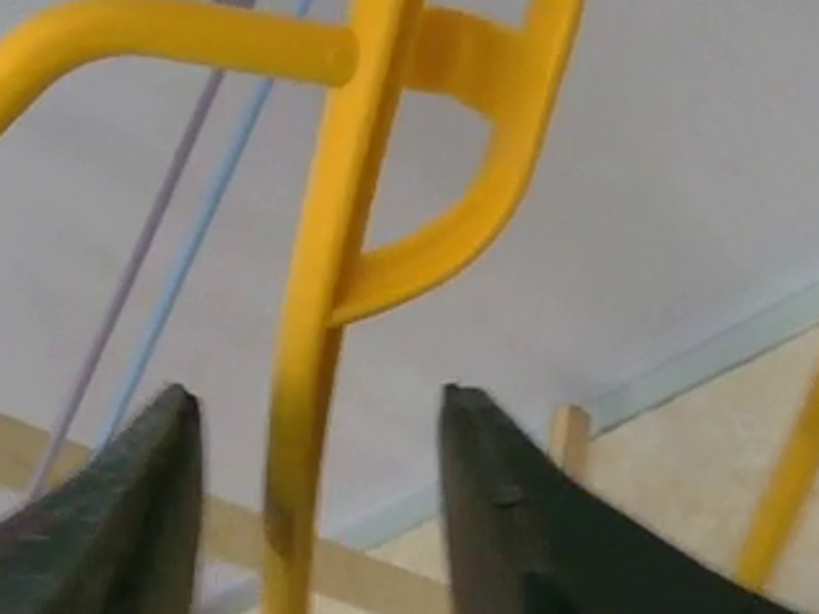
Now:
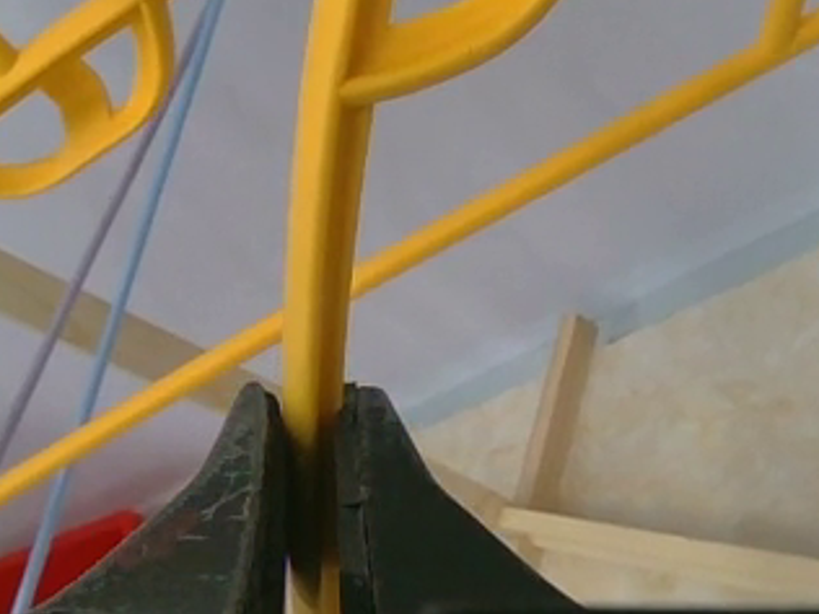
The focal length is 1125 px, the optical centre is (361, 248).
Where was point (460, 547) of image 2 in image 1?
on the gripper
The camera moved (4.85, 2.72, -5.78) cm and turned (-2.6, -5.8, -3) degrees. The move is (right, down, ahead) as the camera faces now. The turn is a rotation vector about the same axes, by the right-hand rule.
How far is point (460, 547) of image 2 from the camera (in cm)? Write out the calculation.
Same point in image 1: it moves with the camera, so can't triangulate
Depth ≈ 8.9 cm
